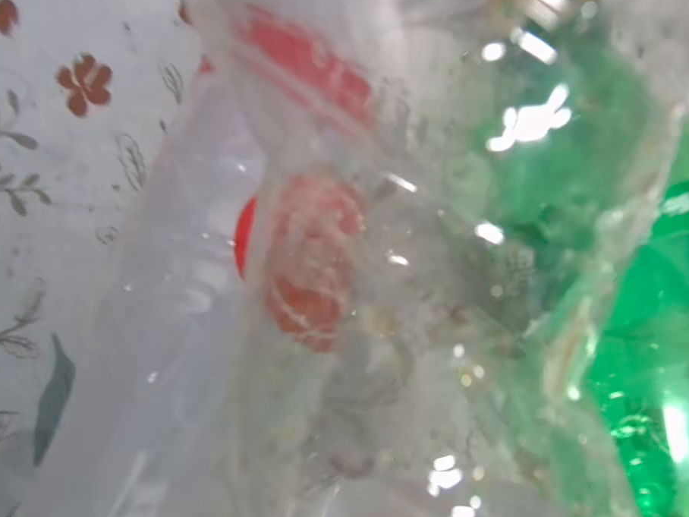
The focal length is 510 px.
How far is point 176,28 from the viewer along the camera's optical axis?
0.566 ft

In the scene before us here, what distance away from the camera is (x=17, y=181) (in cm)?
17.3

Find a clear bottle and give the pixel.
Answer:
(410, 373)

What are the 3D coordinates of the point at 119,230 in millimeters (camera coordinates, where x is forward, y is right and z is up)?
(168, -66, 8)

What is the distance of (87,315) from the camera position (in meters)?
0.167

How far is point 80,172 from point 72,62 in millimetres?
32

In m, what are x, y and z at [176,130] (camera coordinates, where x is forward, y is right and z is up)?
(0.168, -0.049, 0.036)

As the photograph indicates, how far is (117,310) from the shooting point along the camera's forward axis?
0.544 ft

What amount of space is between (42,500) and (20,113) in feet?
0.352

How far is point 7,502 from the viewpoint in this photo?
0.538ft

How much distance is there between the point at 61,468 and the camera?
16.2cm

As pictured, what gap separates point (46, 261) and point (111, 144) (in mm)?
38

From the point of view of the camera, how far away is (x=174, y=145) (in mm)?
168

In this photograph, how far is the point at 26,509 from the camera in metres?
0.162
